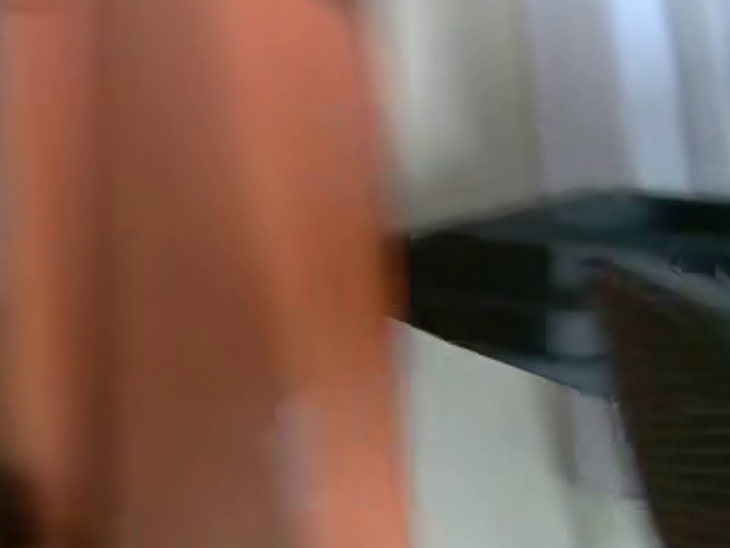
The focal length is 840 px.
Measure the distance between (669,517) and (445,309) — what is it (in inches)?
2.20

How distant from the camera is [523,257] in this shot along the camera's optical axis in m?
0.127

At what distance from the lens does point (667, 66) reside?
25.4 cm

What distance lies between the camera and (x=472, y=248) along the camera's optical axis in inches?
5.20

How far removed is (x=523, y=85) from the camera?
20.8 cm

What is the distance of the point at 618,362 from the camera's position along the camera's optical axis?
9.8 cm

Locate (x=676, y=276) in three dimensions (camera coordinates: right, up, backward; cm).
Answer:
(3.2, 0.0, -9.0)

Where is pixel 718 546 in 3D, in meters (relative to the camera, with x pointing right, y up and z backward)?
(0.031, -0.024, -0.080)

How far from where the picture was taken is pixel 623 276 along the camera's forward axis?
0.319ft

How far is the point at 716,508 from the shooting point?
0.079 meters

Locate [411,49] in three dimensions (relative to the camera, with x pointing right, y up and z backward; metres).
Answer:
(0.010, 0.049, -0.182)

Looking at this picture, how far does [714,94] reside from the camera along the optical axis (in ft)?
0.873

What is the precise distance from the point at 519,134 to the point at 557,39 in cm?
3.1

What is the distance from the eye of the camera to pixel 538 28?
0.214m
